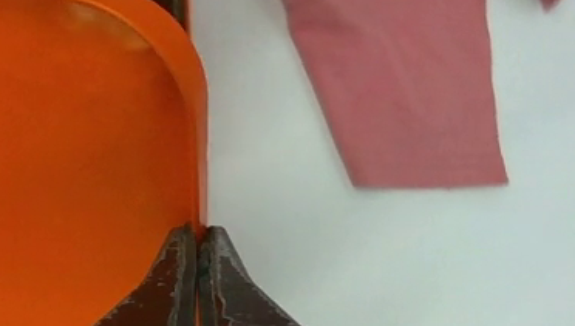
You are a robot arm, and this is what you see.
pixel (57,65) range from camera (cm): 13.3
pixel (268,268)/pixel (85,206) farther from lens: pixel (268,268)
Euclidean distance pixel (379,28) to pixel (85,206) (cm): 31.7
3D dist pixel (127,121) to pixel (268,268) (cm): 27.6
farther of pixel (379,28) and pixel (200,184): pixel (379,28)
